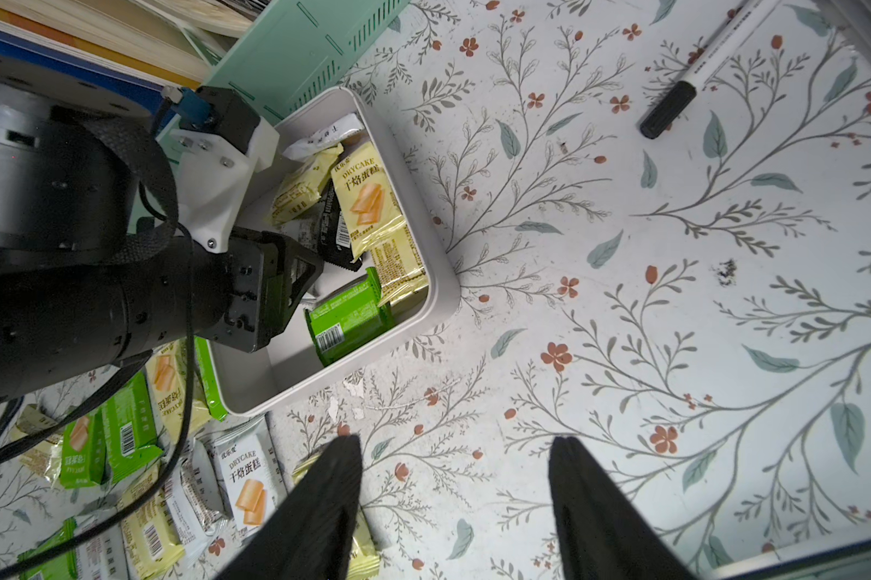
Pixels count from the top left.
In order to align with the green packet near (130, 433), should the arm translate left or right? left
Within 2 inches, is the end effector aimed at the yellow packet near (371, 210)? no
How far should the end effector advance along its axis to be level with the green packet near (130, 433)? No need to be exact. approximately 7 inches
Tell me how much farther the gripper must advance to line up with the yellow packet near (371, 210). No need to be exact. approximately 7 inches
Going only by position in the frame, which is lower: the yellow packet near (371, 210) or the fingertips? the fingertips
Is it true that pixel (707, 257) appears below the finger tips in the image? no
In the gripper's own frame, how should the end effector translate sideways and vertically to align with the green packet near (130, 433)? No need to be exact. left 12 inches / down 9 inches
